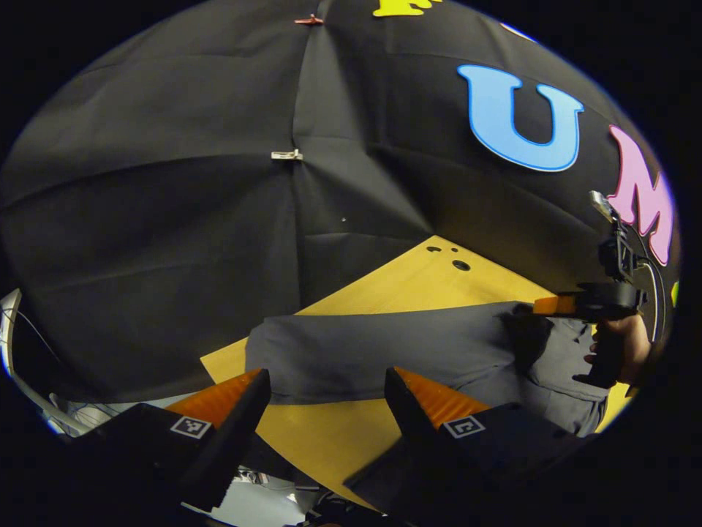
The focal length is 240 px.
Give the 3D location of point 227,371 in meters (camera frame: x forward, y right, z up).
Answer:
(0.252, -0.162, -0.165)

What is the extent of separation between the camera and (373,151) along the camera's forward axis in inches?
26.26

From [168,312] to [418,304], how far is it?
0.699 meters

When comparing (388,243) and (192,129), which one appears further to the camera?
(388,243)

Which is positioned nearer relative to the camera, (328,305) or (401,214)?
(328,305)

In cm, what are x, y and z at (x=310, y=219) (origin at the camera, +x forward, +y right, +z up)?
(71.7, -12.6, 15.9)

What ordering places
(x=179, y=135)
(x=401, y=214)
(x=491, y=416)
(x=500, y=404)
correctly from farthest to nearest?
(x=401, y=214) → (x=179, y=135) → (x=500, y=404) → (x=491, y=416)

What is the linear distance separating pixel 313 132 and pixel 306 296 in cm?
63.0

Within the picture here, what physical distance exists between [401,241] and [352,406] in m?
0.645

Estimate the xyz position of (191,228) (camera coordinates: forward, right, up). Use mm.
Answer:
(515, -423, 110)

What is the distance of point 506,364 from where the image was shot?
29.8 cm

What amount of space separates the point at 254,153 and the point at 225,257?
0.349m

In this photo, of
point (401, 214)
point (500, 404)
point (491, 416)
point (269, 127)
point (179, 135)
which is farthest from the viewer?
point (401, 214)

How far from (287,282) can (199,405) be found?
27.43 inches

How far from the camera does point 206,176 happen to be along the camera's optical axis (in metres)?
0.481

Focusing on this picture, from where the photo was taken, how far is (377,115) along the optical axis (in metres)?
0.573

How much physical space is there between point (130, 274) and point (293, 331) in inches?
21.01

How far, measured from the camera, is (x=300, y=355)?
0.280 meters

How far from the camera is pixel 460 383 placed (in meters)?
0.269

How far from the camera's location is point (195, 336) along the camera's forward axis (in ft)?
2.059

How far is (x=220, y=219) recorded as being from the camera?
1.841 ft

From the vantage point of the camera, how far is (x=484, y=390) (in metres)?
0.257

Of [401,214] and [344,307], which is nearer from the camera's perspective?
[344,307]
